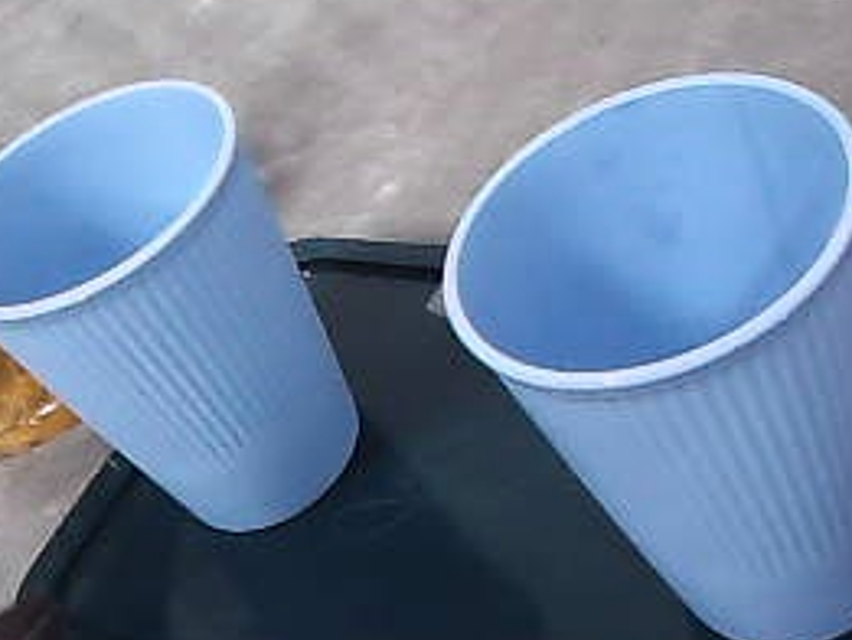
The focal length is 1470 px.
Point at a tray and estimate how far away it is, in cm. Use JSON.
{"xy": [452, 631], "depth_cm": 35.9}
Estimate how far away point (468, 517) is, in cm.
38.2
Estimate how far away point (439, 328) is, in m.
0.437
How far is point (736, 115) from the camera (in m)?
0.298
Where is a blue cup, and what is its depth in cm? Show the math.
Location: (661, 272)
Edge pixels: (635, 91), (710, 624)
Apparent size = √((710 − 635)² + (624 − 91)²) = 538 px
Actual size ≈ 11.6 cm
Distance from the camera = focal length × actual size / apparent size = 1470 × 11.6 / 538 = 31.7 cm
